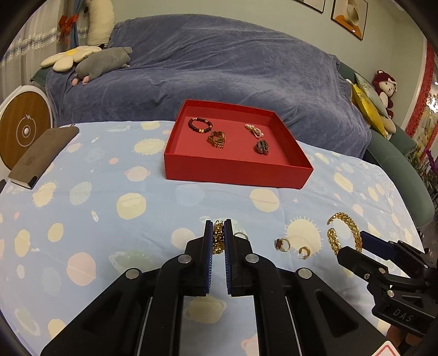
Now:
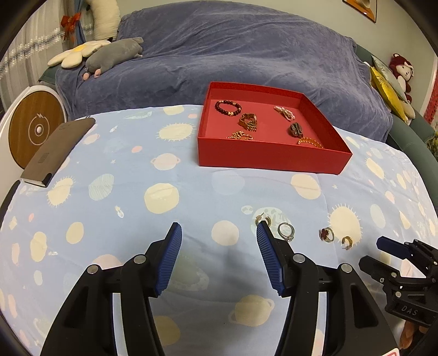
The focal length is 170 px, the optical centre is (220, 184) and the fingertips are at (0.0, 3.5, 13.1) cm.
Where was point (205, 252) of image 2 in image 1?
[164, 254]
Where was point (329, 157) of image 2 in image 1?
[291, 173]
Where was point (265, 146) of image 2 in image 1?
[227, 163]
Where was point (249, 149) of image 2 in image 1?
[212, 165]
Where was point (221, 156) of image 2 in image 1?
[184, 171]
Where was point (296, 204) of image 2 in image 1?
[253, 216]
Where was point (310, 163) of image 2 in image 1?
[272, 178]
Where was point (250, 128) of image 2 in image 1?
[217, 145]
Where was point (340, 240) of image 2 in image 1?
[297, 250]
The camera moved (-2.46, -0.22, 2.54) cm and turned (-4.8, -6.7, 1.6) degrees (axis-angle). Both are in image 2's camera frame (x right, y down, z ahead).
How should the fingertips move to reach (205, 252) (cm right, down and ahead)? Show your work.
In image 1: (164, 254)
Lens distortion: too large to triangulate
Estimated depth ~ 16.2 cm
Right of the camera ~ -1.5 cm
Down from the camera ~ 7.0 cm
Offset = (right, down, depth) - fingertips = (-1.5, 7.0, 16.2) - (0.0, 3.5, 13.1) = (-1.5, 3.5, 3.1) cm
Would the fingertips close on that exact spot? no
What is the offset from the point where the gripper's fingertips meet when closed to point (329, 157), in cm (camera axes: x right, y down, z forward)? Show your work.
In image 1: (291, 173)
Lens distortion: too large to triangulate
Estimated depth ~ 21.3 cm
Right of the camera ~ 16.3 cm
Down from the camera ~ -4.0 cm
Offset = (right, down, depth) - fingertips = (16.3, -4.0, 21.3) - (0.0, 3.5, 13.1) = (16.3, -7.5, 8.2) cm
Would the fingertips close on that exact spot? no
